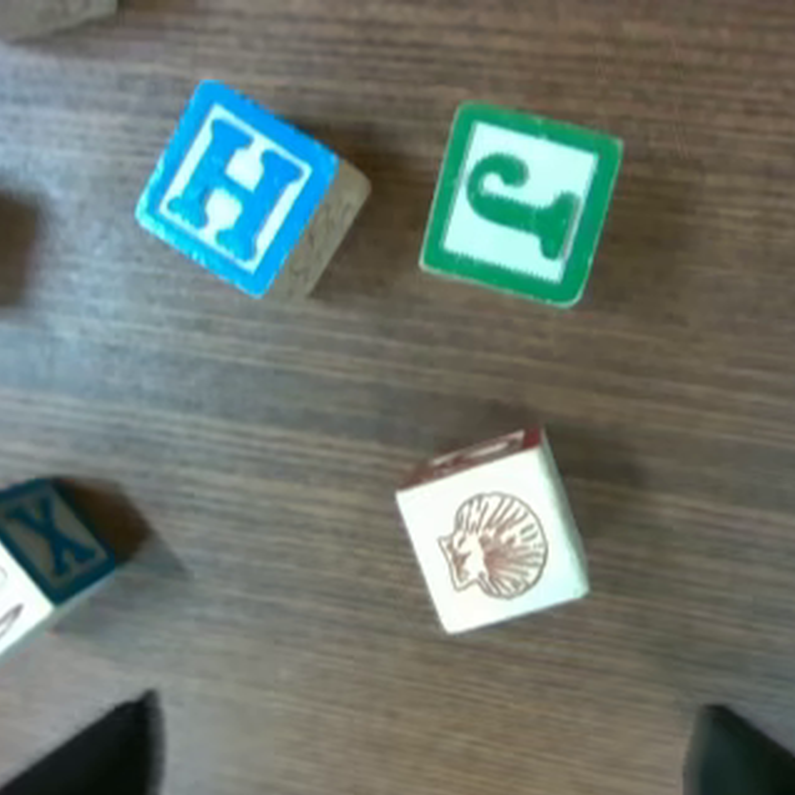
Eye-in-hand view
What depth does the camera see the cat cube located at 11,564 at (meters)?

~0.169 m

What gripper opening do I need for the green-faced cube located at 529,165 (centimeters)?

~3.0 cm

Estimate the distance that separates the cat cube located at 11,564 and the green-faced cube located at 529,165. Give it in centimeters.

~13.2 cm

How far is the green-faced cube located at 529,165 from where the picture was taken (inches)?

~5.6 in

